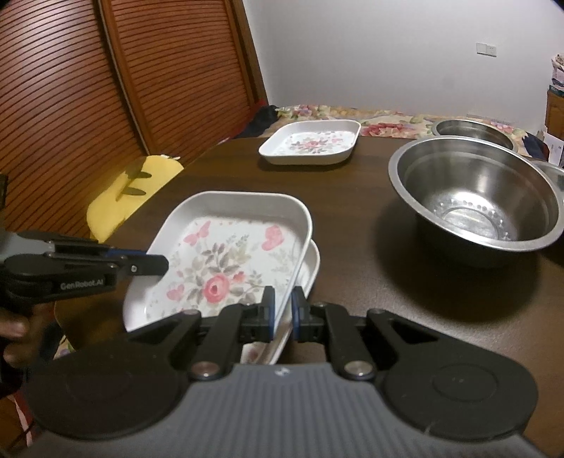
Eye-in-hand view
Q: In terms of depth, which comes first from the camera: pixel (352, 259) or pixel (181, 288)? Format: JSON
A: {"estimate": "pixel (181, 288)"}
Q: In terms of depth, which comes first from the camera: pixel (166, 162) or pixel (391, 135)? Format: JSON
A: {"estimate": "pixel (166, 162)"}
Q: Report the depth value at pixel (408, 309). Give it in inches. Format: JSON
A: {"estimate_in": 6.5}
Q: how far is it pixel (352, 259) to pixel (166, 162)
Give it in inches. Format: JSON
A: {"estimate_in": 28.7}
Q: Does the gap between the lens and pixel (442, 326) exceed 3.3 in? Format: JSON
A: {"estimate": true}
